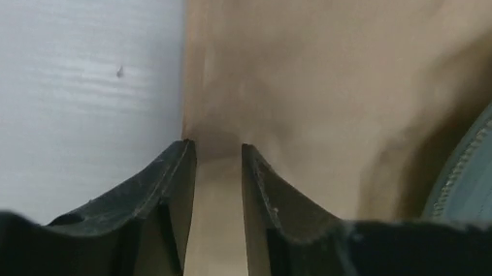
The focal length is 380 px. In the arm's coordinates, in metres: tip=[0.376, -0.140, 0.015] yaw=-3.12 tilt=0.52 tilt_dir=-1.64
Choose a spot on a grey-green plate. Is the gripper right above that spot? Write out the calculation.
Grey-green plate: pixel (486, 181)
Going straight down, the gripper lands at: (216, 145)
Offset right in the picture ≈ 0.114 m
Offset up in the picture ≈ -0.017 m
Picture right, in the arm's axes = (cos(yaw), sin(yaw)) = (cos(-3.12), sin(-3.12)) = (-1.000, -0.022)
Picture up, in the arm's axes = (-sin(yaw), cos(yaw)) = (0.022, -1.000)
Move = offset right * picture right + offset up * picture up = 0.114 * (-1.000, -0.022) + (-0.017) * (0.022, -1.000) = (-0.114, 0.014) m
Goal = tip + move = (0.376, -0.140) + (-0.114, 0.014) = (0.262, -0.126) m
Distance to move = sqrt((-0.114)^2 + 0.014^2) = 0.115 m
Lined up (within 0.02 m)? 0.115 >= 0.02, so no
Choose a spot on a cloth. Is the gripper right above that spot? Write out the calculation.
Cloth: pixel (361, 6)
Going straight down, the gripper lands at: (216, 145)
Offset right in the picture ≈ 0.050 m
Offset up in the picture ≈ 0.055 m
Picture right, in the arm's axes = (cos(yaw), sin(yaw)) = (cos(-3.12), sin(-3.12)) = (-1.000, -0.022)
Picture up, in the arm's axes = (-sin(yaw), cos(yaw)) = (0.022, -1.000)
Move = offset right * picture right + offset up * picture up = 0.050 * (-1.000, -0.022) + 0.055 * (0.022, -1.000) = (-0.049, -0.056) m
Goal = tip + move = (0.376, -0.140) + (-0.049, -0.056) = (0.327, -0.196) m
Distance to move = sqrt((-0.049)^2 + (-0.056)^2) = 0.074 m
Lined up (within 0.02 m)? 0.074 >= 0.02, so no
